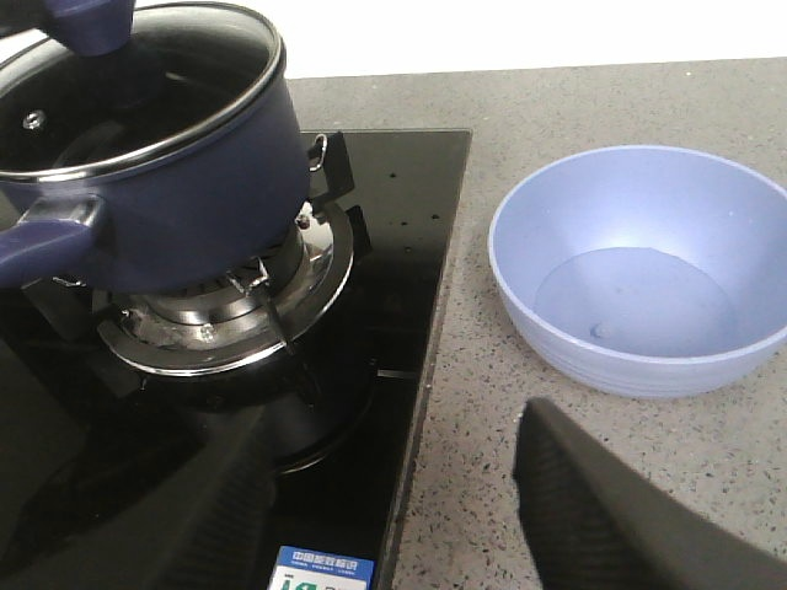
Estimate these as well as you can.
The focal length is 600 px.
- vertical offset, wrist-cam image, gripper line to the pot at (154, 162)
In millimetres, please. Roughly is fine. Count down as positive.
= -27
- For the next grasp on the pot at (154, 162), shift left or shift right?
= left
- How far should the hand move laterally to line up with the lighter blue bowl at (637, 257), in millimetres? Roughly is fine. Count right as positive.
= 147
- Determine the axial distance between the fingertips and the pot at (154, 162). In millimetres, please. Roughly is fine.
= 171
